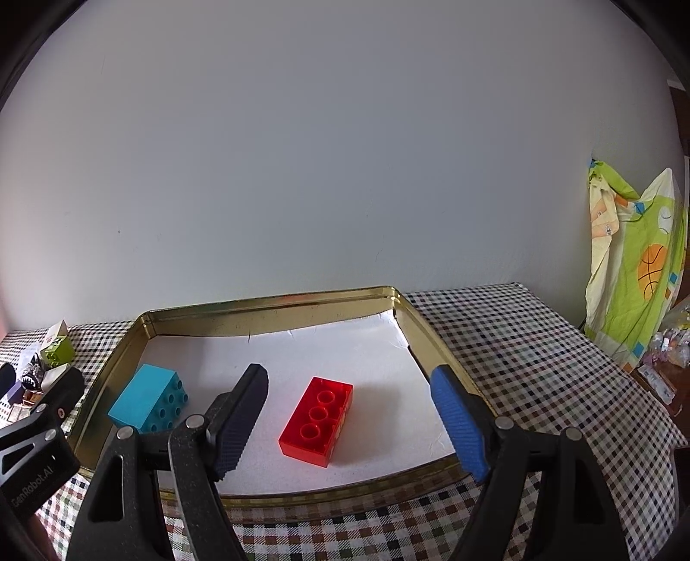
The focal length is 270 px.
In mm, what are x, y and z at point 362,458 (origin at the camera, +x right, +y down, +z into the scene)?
(10, 107, 153)

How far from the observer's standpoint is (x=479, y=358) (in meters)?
0.246

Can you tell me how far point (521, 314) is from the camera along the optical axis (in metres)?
0.316

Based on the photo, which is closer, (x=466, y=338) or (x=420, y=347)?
(x=420, y=347)

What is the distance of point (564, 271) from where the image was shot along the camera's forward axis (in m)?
0.447

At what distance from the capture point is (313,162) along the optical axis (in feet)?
0.907

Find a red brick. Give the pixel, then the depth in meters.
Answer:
[316, 415], 0.165 meters

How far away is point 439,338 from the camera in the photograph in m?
0.197

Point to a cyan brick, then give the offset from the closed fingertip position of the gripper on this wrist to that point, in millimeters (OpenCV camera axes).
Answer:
[145, 397], offset (-147, 37, 13)

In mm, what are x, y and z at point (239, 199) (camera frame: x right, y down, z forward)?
(-124, -114, 278)

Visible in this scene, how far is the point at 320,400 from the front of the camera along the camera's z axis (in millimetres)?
176

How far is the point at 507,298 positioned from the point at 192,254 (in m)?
0.455

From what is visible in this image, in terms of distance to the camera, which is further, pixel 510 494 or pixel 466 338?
pixel 466 338

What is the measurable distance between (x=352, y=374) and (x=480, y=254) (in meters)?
0.288

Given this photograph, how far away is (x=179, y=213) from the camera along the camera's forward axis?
0.876ft

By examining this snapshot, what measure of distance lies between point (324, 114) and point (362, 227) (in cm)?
14.9

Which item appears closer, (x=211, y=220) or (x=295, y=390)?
(x=295, y=390)

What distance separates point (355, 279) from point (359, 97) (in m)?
0.236

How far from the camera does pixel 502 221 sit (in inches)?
14.18

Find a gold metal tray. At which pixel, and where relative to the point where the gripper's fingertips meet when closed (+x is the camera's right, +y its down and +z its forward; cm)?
(276, 306), offset (-7.2, -2.7, 13.5)
